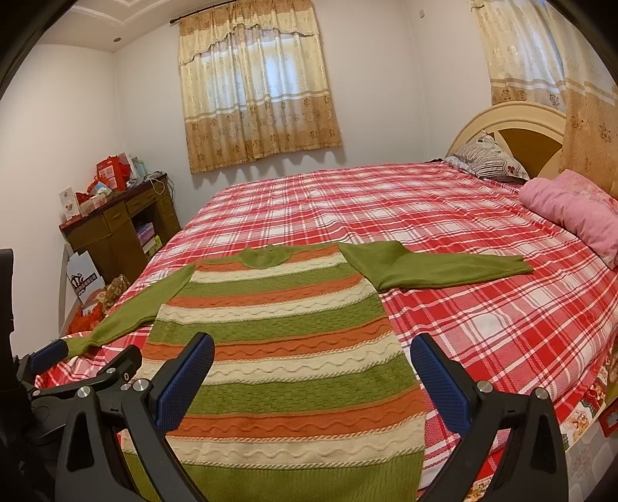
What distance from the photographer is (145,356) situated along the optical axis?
0.300 m

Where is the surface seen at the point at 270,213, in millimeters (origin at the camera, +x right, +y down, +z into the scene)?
(-147, -188, 836)

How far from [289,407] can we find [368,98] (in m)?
2.517

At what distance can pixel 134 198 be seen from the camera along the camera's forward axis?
4.995 feet

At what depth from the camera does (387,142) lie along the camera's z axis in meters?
2.119

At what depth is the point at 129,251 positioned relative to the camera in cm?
143.7

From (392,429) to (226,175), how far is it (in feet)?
8.123

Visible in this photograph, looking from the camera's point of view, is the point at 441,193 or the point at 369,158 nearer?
the point at 441,193

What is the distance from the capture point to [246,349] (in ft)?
1.038

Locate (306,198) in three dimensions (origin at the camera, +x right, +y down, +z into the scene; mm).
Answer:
(-22, -266, 923)

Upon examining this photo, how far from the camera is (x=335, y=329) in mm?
333

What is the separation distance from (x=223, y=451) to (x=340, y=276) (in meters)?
0.347

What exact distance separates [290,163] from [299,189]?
51.53 inches

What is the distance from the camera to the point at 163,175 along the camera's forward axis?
1980mm

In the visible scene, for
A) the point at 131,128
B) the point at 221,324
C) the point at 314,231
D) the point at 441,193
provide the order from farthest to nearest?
1. the point at 131,128
2. the point at 441,193
3. the point at 314,231
4. the point at 221,324

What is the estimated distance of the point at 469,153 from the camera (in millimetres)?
1152

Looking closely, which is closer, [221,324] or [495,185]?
[221,324]
